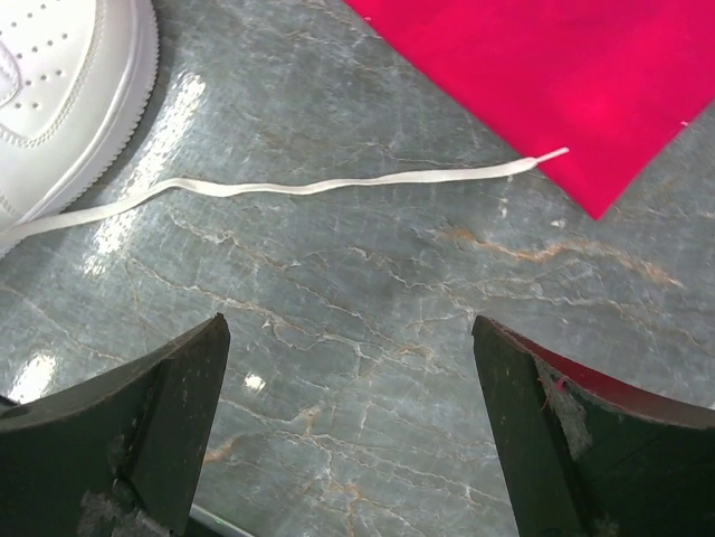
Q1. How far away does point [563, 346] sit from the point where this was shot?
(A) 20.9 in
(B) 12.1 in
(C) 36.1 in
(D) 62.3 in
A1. (B)

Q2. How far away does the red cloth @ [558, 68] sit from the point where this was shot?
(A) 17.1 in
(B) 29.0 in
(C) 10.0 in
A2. (C)

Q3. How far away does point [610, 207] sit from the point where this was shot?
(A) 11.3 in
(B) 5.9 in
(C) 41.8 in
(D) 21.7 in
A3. (A)

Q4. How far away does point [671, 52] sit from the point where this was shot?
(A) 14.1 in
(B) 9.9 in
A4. (B)

